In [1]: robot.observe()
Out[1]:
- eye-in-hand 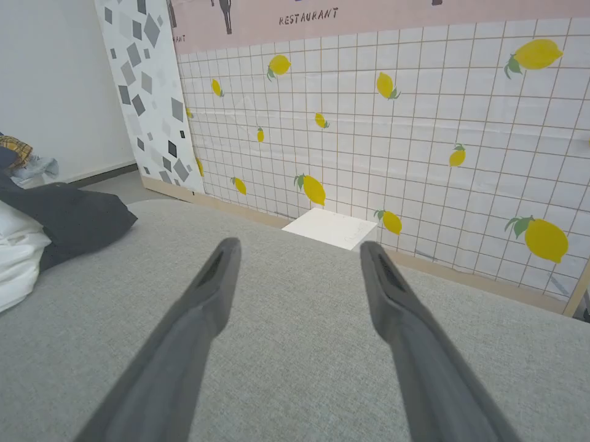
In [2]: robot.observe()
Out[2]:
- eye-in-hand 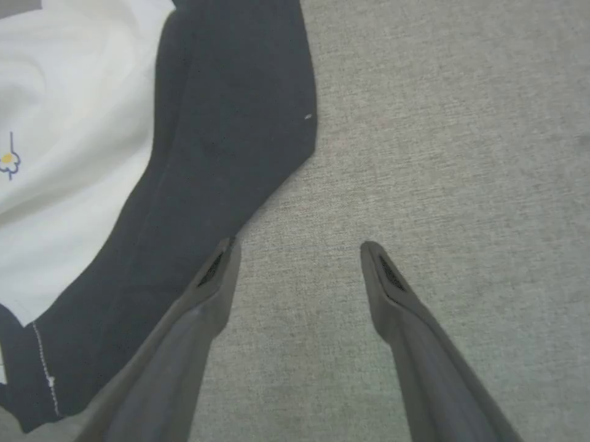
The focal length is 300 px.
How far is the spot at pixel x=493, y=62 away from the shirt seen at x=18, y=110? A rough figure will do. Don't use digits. Twenty-four centimetres.
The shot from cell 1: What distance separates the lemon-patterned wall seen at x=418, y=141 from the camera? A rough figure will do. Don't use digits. Seventy-one centimetres.
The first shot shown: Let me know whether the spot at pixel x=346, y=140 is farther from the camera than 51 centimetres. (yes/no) Yes.
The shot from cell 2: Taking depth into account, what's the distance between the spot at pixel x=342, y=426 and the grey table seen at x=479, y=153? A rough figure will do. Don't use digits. Thirteen centimetres.
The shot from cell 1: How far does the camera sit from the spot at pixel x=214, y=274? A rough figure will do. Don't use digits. Nine centimetres.
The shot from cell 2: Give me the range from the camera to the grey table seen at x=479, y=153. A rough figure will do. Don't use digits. Fourteen centimetres.
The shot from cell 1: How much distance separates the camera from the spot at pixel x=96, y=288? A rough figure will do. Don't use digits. Thirty centimetres.
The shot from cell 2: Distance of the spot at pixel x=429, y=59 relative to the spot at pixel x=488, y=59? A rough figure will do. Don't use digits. Three centimetres.
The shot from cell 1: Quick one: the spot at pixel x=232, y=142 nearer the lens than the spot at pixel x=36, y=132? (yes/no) Yes.
